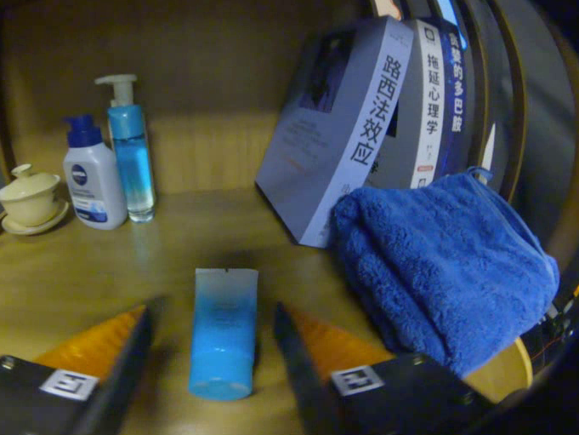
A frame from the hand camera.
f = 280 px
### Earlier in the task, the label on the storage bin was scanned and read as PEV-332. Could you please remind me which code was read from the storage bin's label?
The code read from the storage bin's label was PEV-332.

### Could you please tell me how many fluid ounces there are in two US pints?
There are 32 US fluid ounces in two US pints.

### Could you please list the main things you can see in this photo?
I can see a lidded cup on a saucer, two bottles, a tube, some books, a blue cloth and the gripper's fingers.

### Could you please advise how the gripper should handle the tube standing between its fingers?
Please close the fingers gently around its sides and lift it upright, so that it isn't squeezed hard enough to push out the contents.

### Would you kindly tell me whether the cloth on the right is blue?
Yes, it is blue.

### Who's farther from the camera here, the wooden countertop at (73, 282) or the surface at (216, 91)?
surface at (216, 91)

